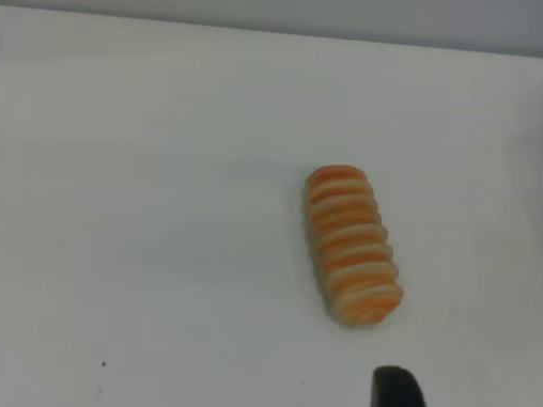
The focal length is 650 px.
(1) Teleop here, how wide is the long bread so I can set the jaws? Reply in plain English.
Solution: Best guess: 6.6 centimetres.
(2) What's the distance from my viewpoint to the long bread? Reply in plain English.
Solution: 52.8 centimetres.
